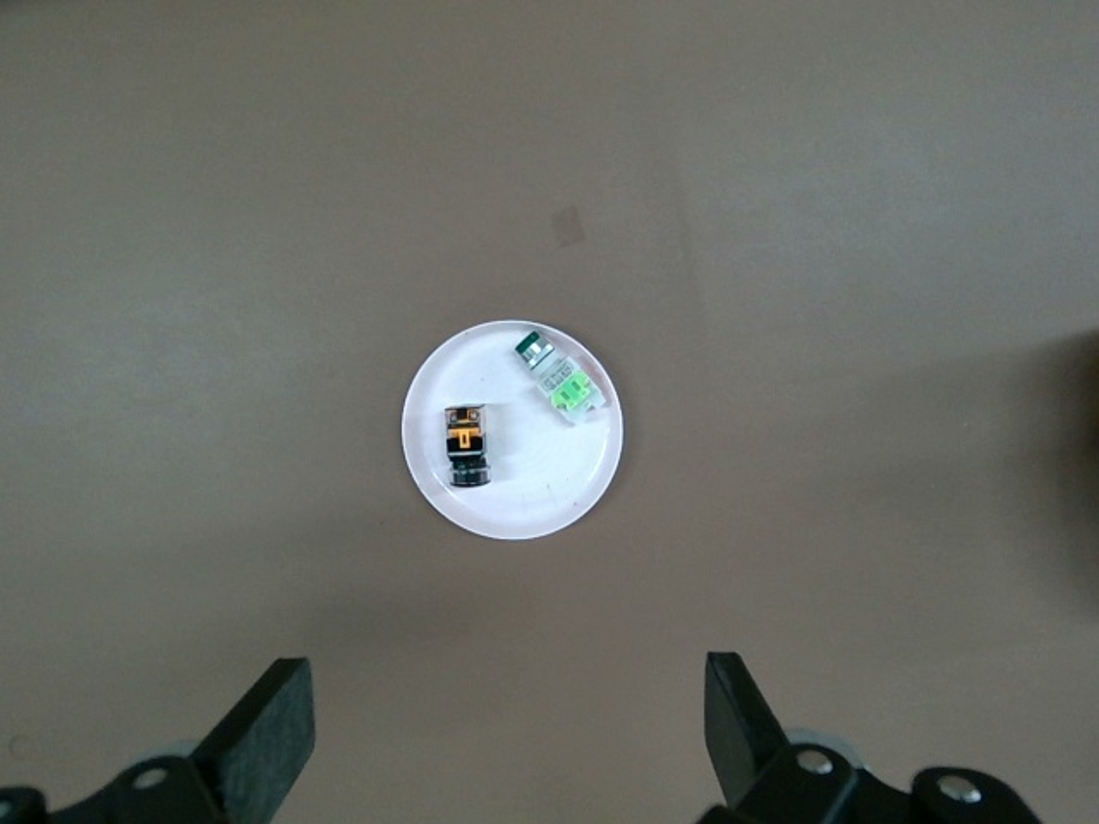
In reality, the plate is 0.19m wide.
The distance separating the switch located at (467, 447) and the plate located at (534, 505) is roughly 0.08m.
The camera sees the plate at a depth of 0.58m.
